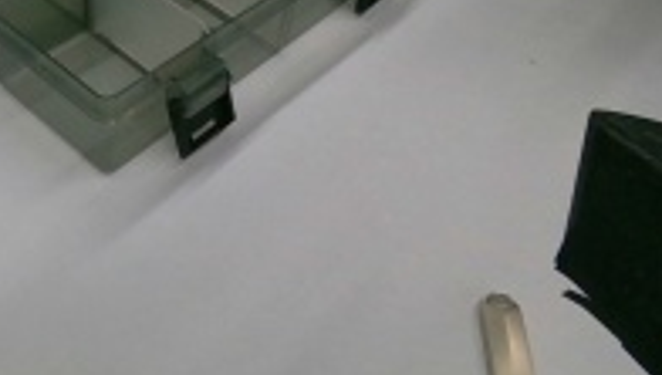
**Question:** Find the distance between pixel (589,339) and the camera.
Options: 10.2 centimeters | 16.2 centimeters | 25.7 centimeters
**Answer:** 25.7 centimeters

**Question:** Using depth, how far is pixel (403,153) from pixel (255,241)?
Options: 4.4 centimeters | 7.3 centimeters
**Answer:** 7.3 centimeters

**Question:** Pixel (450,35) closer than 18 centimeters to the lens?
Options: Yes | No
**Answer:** No

